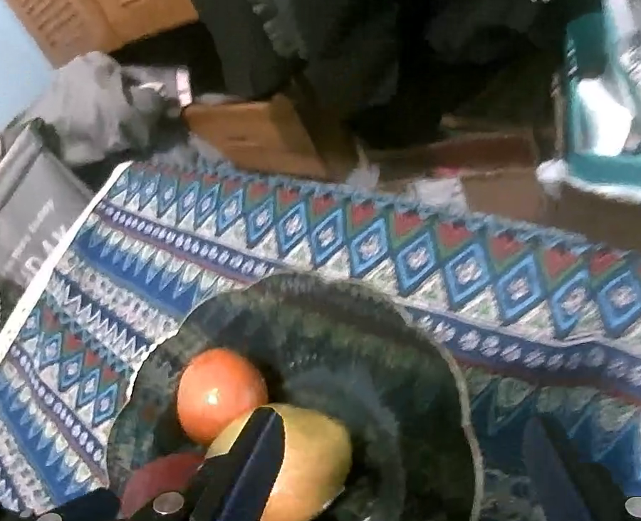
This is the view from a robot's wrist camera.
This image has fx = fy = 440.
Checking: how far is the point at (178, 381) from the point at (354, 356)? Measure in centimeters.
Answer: The distance is about 13.0 centimeters.
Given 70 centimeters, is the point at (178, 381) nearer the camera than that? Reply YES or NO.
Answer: YES
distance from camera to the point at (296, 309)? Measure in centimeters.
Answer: About 31.4 centimeters.
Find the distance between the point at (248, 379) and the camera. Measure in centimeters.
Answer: Looks like 25.6 centimeters.
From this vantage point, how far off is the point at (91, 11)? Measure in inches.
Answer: Roughly 28.6 inches from the viewpoint.
